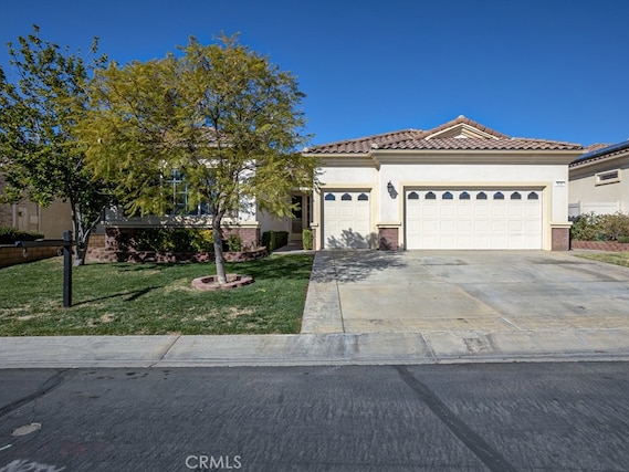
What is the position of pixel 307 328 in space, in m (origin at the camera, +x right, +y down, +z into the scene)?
(-0.10, 1.41, 6.31)

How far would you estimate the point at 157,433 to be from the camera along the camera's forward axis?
339cm

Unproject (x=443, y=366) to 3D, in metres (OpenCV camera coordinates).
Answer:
(1.56, 1.57, 4.95)

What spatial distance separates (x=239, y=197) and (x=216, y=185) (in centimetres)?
76

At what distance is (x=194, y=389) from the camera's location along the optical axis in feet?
14.2

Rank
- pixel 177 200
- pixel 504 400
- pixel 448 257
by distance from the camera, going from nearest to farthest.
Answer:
pixel 504 400, pixel 177 200, pixel 448 257

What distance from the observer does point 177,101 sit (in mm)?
8000

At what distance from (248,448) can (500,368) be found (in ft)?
10.4

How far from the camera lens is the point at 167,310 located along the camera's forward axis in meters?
7.40

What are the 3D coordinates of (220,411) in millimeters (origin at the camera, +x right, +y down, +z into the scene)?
(-850, 1595, 3789)

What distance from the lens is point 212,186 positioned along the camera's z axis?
867cm

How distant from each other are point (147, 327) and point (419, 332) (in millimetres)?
4114

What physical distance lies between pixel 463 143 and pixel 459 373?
13.3 meters

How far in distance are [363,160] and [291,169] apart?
766 cm

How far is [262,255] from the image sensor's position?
46.9 feet

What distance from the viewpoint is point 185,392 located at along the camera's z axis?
4254mm

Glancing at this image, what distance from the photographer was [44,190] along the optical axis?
11.4 meters

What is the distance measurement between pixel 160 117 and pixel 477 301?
22.8 feet

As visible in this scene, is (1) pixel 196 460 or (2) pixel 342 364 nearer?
(1) pixel 196 460

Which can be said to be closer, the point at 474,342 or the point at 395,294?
the point at 474,342

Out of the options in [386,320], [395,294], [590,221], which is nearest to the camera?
[386,320]

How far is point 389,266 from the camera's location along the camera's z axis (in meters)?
11.6

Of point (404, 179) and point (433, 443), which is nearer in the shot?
point (433, 443)
